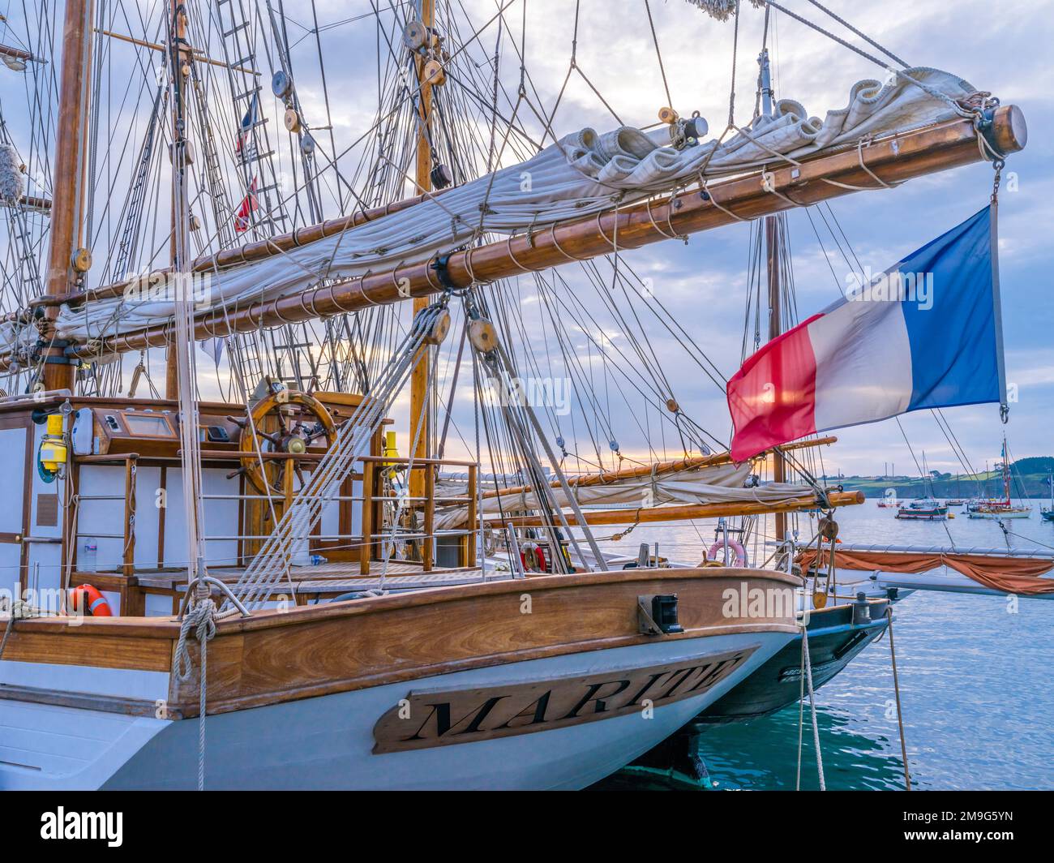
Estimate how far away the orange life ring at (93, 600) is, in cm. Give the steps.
Edge pixels: (69, 605), (110, 605)
True span ≈ 27.1 cm
Span in the image = 110 − 69 = 41 px
Focal length ≈ 870 px
Depth = focal length × true span ÷ span in the image = 870 × 27.1 ÷ 41 = 575.0 cm
